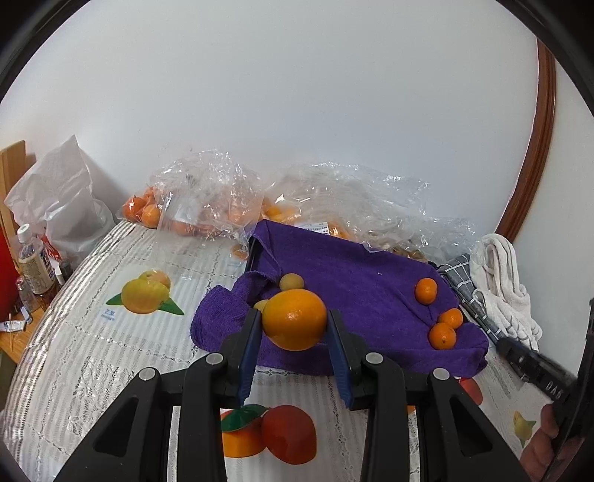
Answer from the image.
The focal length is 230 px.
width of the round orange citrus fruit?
~34mm

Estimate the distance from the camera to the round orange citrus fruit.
~110mm

